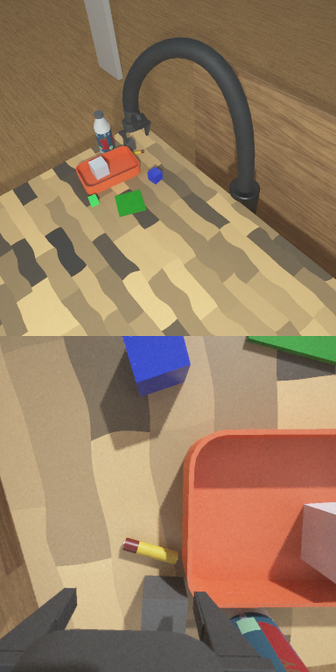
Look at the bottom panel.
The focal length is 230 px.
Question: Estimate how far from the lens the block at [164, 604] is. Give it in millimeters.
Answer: 166mm

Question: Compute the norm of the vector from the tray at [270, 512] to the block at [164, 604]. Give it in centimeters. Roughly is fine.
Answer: 11cm

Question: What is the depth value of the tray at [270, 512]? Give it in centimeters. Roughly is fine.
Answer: 19cm

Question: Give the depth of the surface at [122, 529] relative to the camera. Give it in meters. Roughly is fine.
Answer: 0.19m

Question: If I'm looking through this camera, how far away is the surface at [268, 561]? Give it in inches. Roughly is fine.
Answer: 8in

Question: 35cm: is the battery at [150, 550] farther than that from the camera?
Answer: no

